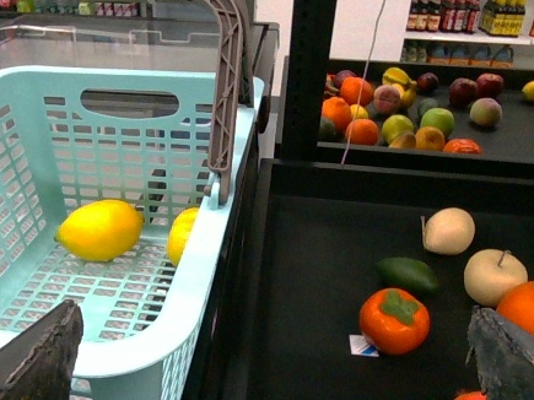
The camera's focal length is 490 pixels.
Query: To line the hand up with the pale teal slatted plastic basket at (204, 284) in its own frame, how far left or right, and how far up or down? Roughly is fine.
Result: It's 2 cm left and 7 cm down.
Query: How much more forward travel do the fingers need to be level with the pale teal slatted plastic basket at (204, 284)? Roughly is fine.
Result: 10 cm or so.
